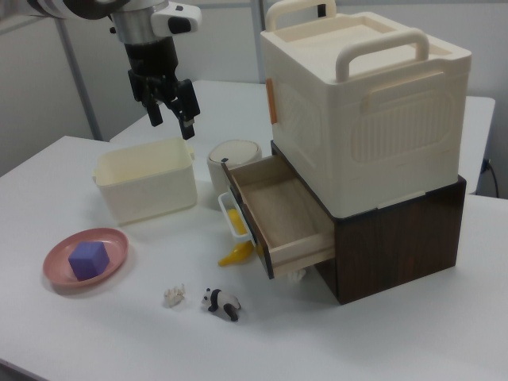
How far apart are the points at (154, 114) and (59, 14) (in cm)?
25.1
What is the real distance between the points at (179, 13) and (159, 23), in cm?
3.3
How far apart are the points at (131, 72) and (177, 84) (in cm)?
12.4
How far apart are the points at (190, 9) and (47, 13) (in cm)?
20.1
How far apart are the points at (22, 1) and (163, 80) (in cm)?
21.8
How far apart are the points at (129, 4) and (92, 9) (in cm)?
7.5
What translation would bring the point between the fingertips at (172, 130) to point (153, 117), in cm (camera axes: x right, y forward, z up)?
-3.6, 1.4, 2.6
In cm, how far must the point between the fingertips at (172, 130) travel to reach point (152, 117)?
4.7
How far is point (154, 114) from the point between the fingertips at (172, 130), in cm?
4.8
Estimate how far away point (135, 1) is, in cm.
67.8
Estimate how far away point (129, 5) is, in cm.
67.8
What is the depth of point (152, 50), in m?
0.725
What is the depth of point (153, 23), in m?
0.698
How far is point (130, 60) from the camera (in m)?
0.751
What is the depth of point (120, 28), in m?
0.709
